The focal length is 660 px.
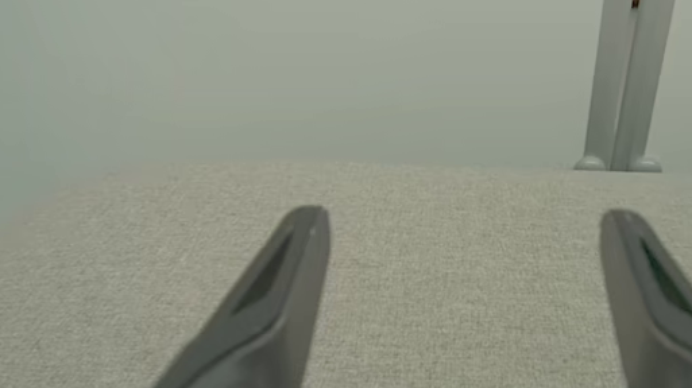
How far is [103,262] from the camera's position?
0.384m

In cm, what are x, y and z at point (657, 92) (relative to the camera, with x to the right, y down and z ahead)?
(35.7, -11.8, 71.5)

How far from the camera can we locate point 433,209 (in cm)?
40.6

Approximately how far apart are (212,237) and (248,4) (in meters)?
0.413

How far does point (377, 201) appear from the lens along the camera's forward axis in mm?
421

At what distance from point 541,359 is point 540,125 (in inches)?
20.40

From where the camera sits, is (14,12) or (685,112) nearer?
(685,112)

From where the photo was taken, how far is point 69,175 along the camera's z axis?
2.830 feet

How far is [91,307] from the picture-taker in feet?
1.129

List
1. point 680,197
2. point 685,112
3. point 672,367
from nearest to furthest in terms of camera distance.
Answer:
point 672,367 < point 680,197 < point 685,112

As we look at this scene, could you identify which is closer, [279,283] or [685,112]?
[279,283]

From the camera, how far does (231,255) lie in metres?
0.372

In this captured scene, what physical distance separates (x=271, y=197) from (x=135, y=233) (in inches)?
3.27

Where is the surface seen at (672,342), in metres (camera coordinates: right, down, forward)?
(0.038, 0.018, 0.073)

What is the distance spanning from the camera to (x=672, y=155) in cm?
74.5

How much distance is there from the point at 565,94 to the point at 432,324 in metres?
0.507

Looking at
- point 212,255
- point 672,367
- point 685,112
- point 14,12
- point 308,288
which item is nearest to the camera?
point 672,367

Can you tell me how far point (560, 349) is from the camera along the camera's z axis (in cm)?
28.2

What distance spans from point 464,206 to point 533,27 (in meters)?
0.373

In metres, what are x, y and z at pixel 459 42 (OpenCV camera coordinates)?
(0.126, -0.169, 0.719)

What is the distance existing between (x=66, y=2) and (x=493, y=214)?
22.86 inches

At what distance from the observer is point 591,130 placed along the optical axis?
747 mm

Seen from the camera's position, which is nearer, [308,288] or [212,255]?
[308,288]
